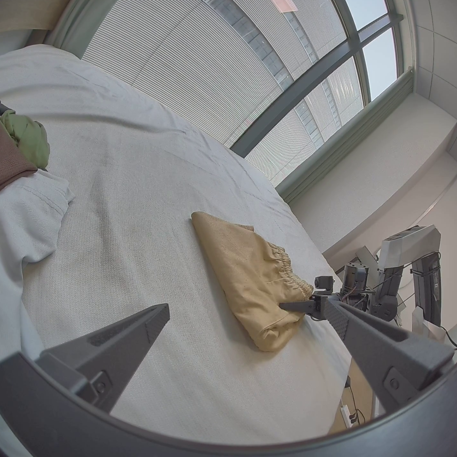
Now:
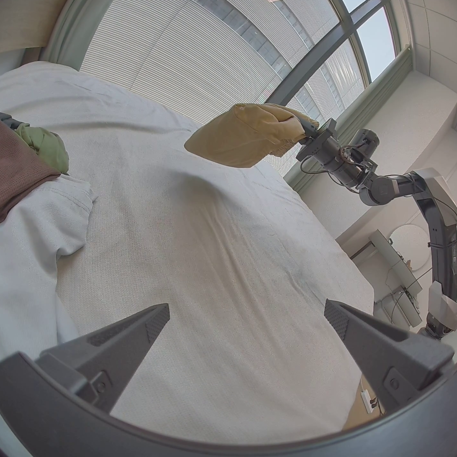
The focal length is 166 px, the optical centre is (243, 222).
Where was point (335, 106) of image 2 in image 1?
[332, 121]
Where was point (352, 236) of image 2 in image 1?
[339, 251]
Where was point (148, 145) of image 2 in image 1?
[138, 145]
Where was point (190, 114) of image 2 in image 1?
[188, 116]
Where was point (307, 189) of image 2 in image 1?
[297, 202]
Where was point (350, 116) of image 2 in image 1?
[346, 133]
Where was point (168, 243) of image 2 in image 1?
[145, 255]
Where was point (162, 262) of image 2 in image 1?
[137, 275]
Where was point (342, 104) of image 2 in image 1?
[339, 121]
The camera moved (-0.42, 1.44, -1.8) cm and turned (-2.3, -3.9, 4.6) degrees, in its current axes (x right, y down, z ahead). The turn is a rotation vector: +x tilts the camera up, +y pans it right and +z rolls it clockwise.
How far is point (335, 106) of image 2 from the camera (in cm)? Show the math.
Match in image 1: (332, 121)
Lens distortion: too large to triangulate
Depth ≈ 143.7 cm
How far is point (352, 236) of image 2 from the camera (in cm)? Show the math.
Match in image 1: (339, 251)
Lens distortion: too large to triangulate
Depth ≈ 224.0 cm
